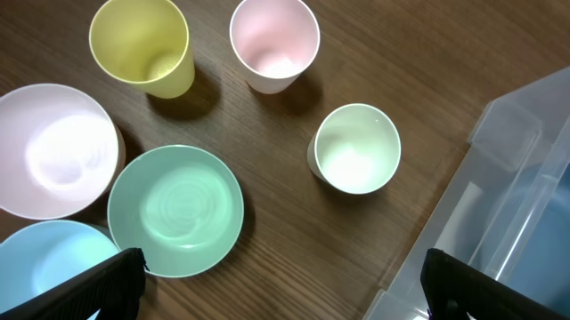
Question: Suppose the robot wants the yellow cup at pixel (139, 36) to leave its view as fast as possible. Should it rotate the camera right or left?
Answer: right

Question: If this photo were rotated 180 degrees, would the yellow cup at pixel (139, 36) end up left of centre?
Answer: no

Question: To get the pale pink bowl at pixel (62, 145) out of the picture by the longest sideways route, do I slide it right or left?
Answer: right

